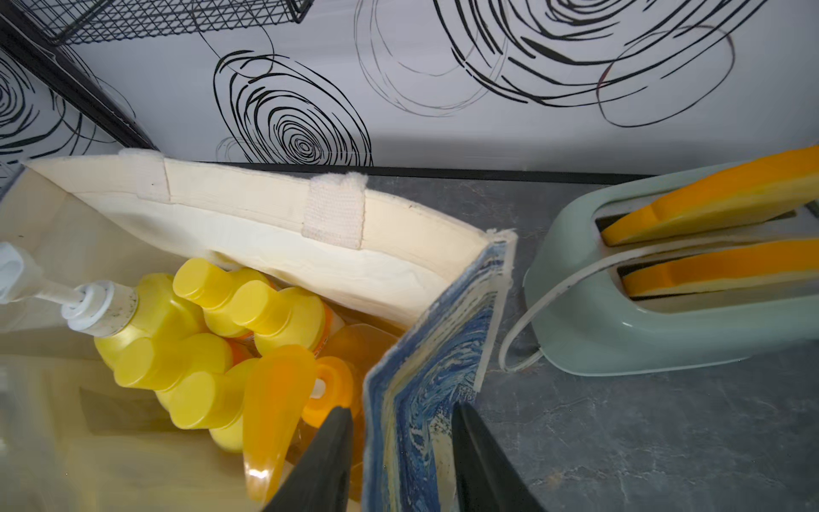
the small yellow bottle near (288, 317) side relative to gripper (left/right) = left
fingertips to the yellow cap near (203, 283) = 16.7 cm
the small yellow bottle near (288, 317) forward separation from the gripper tips along the gripper's axis = 9.3 cm
